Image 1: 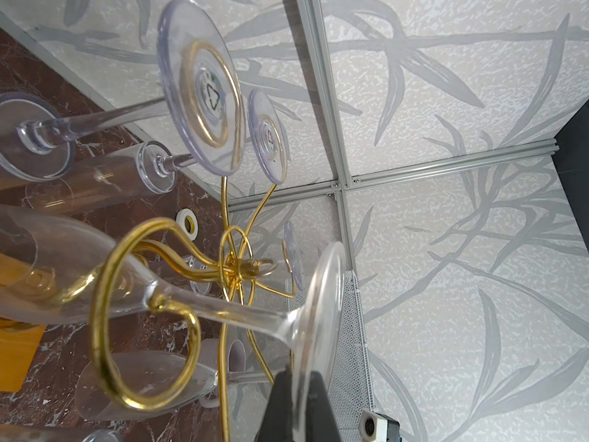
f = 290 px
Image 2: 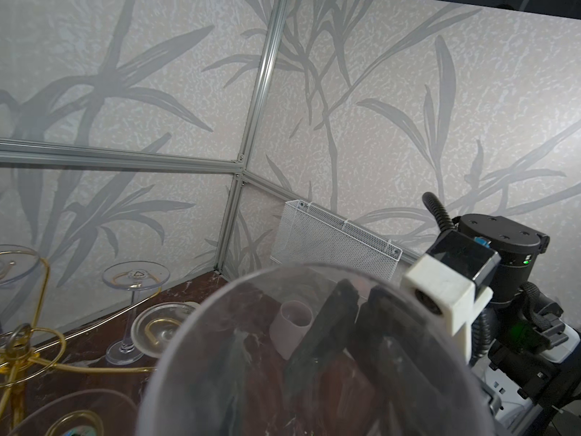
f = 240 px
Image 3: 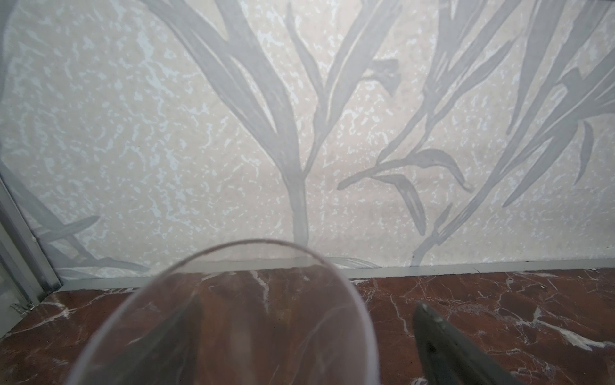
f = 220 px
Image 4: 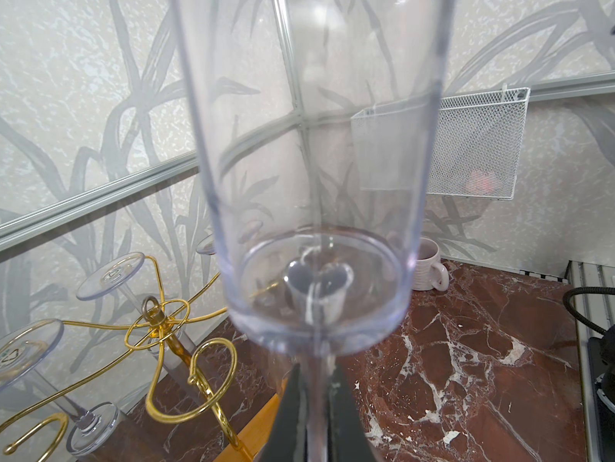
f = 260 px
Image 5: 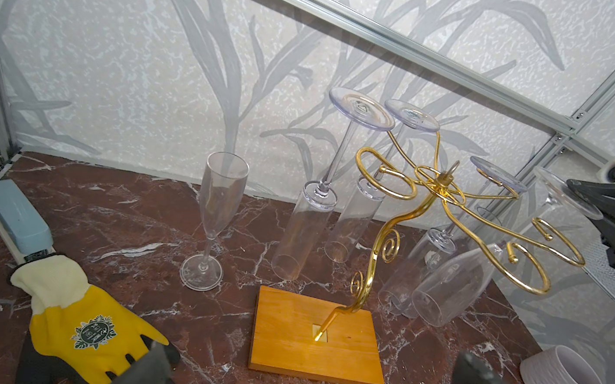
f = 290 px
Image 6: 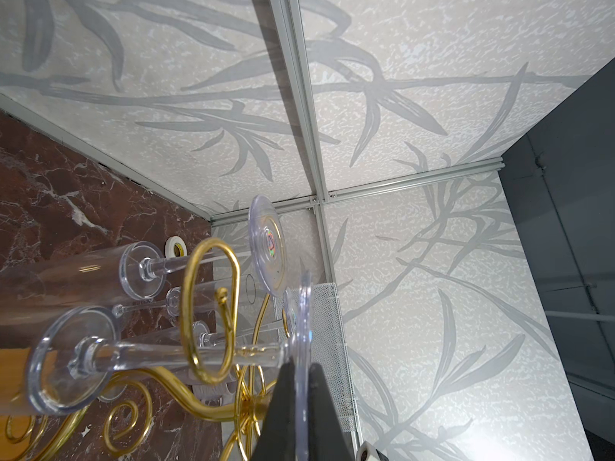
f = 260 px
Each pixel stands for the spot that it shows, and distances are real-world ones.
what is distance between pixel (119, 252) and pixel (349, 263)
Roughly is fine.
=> About 71cm, straight-line.
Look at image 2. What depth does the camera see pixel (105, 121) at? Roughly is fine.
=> Pixel (105, 121) sits about 54cm away.
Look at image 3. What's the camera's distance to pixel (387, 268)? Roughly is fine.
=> About 36cm.
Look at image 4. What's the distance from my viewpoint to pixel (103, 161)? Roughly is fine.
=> Approximately 51cm.
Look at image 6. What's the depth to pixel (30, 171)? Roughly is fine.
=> The camera is 34cm from pixel (30, 171).
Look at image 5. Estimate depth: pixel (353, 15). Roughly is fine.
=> About 50cm.
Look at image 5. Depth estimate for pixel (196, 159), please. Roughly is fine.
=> Estimated at 65cm.
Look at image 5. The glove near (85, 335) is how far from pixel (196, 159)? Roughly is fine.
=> Just about 39cm.
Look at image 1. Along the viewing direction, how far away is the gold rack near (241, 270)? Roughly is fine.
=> I'd estimate 19cm.
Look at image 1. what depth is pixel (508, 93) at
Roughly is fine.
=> Somewhere near 61cm.
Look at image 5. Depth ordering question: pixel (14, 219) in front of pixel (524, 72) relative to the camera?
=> yep
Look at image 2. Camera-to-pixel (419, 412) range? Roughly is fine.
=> I'd estimate 10cm.
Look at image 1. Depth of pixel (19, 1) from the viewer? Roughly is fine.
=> Somewhere near 39cm.
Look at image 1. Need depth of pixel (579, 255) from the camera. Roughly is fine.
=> Roughly 70cm from the viewpoint.
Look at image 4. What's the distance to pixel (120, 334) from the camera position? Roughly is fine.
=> Somewhere near 57cm.
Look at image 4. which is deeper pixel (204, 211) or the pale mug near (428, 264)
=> Pixel (204, 211) is deeper.
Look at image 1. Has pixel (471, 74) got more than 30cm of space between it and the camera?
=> yep
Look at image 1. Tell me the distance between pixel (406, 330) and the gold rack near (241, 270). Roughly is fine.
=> It's about 69cm.
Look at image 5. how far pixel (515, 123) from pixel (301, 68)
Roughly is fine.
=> Somewhere around 57cm.
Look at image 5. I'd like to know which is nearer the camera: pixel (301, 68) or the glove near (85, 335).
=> The glove near (85, 335), by the look of it.
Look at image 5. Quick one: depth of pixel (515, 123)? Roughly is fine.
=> Depth: 75cm.
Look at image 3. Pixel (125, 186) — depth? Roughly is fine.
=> Its depth is about 29cm.
